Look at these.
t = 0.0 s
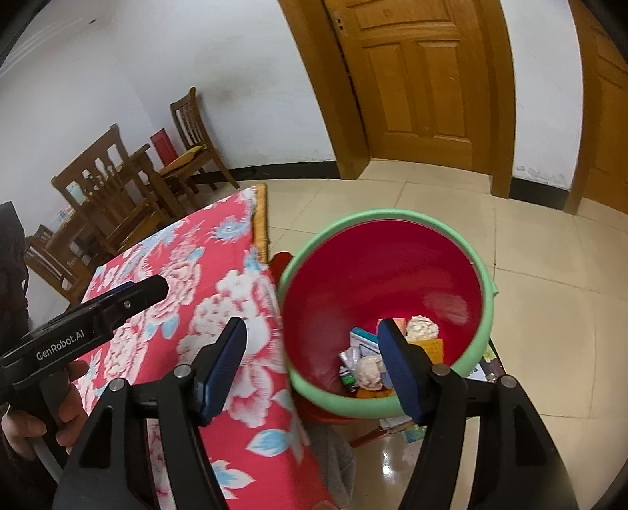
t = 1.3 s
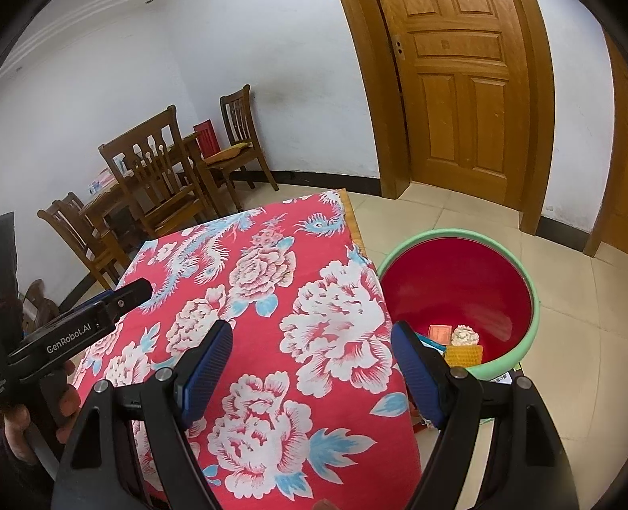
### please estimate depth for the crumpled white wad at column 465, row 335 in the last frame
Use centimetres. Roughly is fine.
Roughly 41 centimetres from the viewpoint.

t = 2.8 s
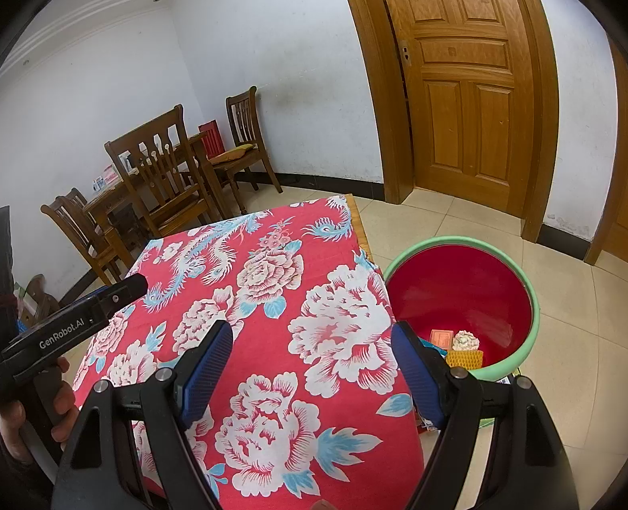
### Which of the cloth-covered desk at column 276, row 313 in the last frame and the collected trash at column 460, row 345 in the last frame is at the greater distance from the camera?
I think the collected trash.

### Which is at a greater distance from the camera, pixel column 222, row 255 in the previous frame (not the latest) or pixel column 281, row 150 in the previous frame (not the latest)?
Farther: pixel column 281, row 150 in the previous frame (not the latest)

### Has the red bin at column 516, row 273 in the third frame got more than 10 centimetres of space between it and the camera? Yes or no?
yes

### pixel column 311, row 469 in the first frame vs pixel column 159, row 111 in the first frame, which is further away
Pixel column 159, row 111 in the first frame is farther.

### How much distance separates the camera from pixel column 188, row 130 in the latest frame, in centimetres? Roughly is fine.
221 centimetres from the camera.

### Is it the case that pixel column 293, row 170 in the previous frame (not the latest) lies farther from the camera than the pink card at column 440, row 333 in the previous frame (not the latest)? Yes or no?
yes

